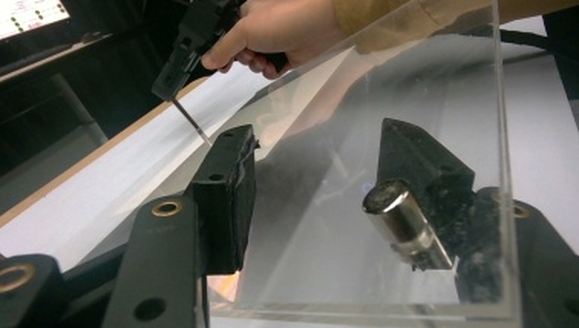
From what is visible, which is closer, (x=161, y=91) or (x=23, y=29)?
(x=161, y=91)

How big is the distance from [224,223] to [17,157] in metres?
1.961

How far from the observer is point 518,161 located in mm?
203

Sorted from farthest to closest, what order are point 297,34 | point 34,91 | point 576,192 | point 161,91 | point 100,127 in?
point 100,127 → point 34,91 → point 161,91 → point 297,34 → point 576,192

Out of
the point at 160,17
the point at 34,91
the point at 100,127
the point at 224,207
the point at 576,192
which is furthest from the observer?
the point at 100,127

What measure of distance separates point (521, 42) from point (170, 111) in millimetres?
467

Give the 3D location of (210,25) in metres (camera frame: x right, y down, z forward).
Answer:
(-0.078, -0.137, 0.330)

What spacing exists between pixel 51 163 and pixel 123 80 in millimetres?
665

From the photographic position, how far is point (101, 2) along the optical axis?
1734 millimetres

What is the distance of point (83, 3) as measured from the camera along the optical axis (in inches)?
65.60

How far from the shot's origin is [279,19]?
1.042 ft

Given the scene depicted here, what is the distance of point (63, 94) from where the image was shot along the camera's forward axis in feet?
5.295

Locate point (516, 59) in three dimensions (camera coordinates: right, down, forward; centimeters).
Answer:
(22.2, -10.2, 31.7)

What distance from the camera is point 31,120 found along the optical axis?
1.581m

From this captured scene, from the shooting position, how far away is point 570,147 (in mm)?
200

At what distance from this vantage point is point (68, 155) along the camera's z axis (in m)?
1.649

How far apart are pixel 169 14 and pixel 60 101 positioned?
0.738m

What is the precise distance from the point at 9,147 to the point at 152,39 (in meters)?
0.876

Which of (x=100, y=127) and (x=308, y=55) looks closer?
(x=308, y=55)

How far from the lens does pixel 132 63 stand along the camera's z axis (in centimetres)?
206.3

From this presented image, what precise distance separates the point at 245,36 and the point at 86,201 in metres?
0.235

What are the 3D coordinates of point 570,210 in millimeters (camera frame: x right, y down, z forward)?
(144, 24, 164)

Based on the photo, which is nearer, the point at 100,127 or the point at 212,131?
the point at 212,131
